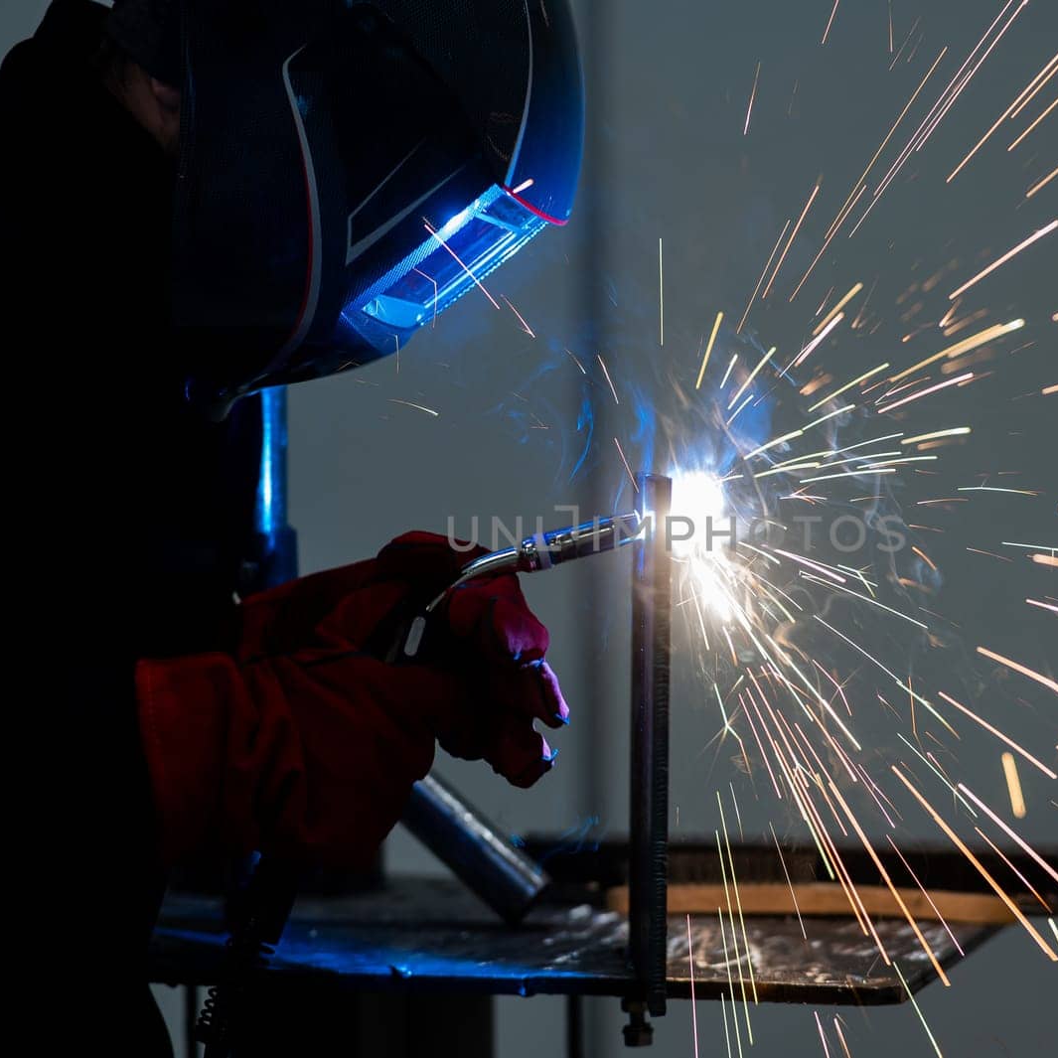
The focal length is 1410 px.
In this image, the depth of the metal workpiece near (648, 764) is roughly 81.6 cm.
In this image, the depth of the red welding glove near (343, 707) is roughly 74.8 cm.
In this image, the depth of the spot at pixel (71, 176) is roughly 71.7 cm.
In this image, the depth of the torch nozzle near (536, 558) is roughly 78.4 cm.
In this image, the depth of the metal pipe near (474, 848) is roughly 96.8 cm.
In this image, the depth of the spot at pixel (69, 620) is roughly 73.3 cm.
